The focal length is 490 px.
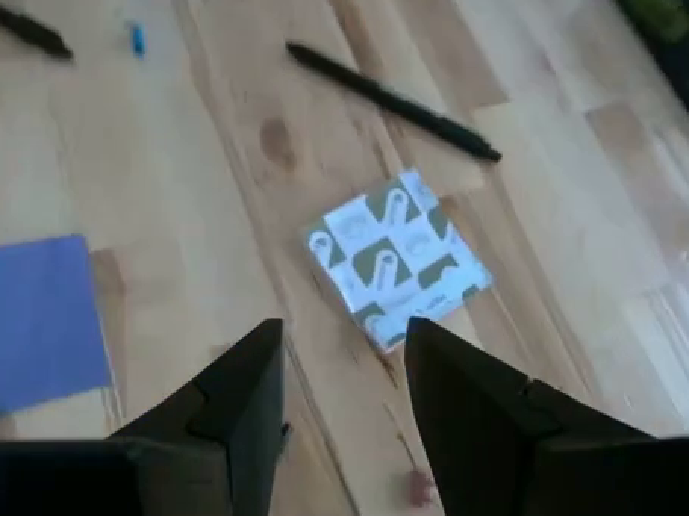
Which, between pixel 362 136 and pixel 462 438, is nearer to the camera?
pixel 462 438

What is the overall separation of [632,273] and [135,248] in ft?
0.900

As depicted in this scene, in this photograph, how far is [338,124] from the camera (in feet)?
0.940

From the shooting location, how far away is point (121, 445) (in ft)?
0.112

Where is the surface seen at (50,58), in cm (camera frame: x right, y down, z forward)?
(-16.7, -11.3, 26.4)

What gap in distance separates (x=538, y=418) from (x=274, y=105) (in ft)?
0.828

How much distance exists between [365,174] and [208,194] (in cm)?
8.8

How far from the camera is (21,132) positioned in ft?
0.808

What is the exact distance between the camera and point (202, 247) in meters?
0.245

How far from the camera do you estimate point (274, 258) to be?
252 millimetres

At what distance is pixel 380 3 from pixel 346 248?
0.179 meters

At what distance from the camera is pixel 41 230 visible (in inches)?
9.11

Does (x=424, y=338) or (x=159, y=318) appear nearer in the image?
(x=424, y=338)

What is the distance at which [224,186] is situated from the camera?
0.851ft

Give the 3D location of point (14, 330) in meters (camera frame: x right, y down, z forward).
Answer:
(-0.149, 0.033, 0.210)

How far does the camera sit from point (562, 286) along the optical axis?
28.1 centimetres

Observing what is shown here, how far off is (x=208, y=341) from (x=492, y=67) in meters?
0.248

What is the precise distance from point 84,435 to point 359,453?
123mm

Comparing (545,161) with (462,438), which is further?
(545,161)

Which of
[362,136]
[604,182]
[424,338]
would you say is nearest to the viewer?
[424,338]

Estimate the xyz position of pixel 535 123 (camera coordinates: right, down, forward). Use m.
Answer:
(0.118, -0.084, 0.316)

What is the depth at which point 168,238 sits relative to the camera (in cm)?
24.4

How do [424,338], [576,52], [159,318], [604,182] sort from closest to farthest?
[424,338] → [159,318] → [604,182] → [576,52]
